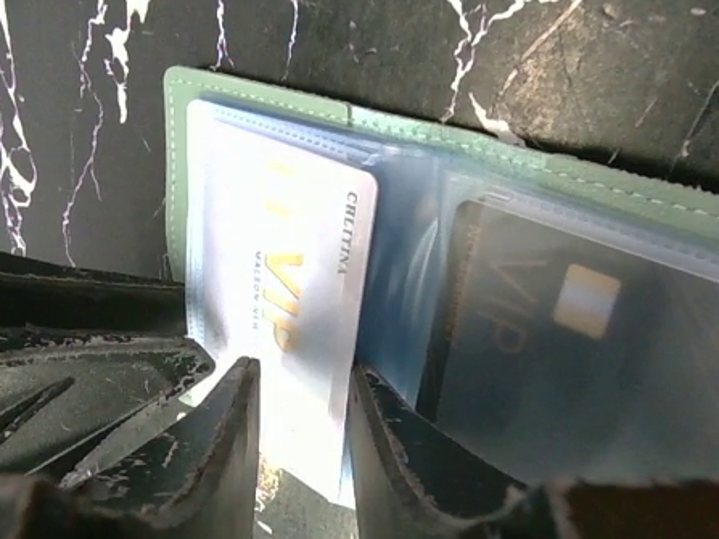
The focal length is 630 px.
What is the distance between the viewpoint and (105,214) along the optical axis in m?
0.205

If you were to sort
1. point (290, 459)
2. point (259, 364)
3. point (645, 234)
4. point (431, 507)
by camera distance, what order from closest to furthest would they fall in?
1. point (431, 507)
2. point (645, 234)
3. point (259, 364)
4. point (290, 459)

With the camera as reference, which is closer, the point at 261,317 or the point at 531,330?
the point at 531,330

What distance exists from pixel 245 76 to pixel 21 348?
0.272 ft

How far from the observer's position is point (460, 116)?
123 millimetres

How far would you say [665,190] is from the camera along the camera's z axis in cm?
10.7

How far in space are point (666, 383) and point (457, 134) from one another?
5.9 cm

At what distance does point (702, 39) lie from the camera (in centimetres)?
9.8

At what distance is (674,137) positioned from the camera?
0.340 feet

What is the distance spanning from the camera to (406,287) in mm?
141

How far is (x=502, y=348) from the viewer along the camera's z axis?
13.3cm

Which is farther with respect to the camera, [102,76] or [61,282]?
[102,76]

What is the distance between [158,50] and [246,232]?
0.056 meters

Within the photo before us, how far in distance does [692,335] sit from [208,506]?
8.6 cm

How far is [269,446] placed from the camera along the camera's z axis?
0.576ft

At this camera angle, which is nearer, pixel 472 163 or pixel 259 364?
pixel 472 163

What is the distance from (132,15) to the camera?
168 mm

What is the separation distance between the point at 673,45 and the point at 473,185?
4.0 cm

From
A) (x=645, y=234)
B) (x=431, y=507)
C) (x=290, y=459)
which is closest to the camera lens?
(x=431, y=507)

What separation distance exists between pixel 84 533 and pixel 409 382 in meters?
0.113

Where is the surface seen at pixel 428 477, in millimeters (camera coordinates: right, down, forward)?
(9, 27, 81)

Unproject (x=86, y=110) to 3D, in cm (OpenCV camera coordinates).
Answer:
(-8.6, -5.0, 19.4)

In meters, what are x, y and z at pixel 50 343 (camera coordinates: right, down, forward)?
(-0.073, 0.017, 0.143)
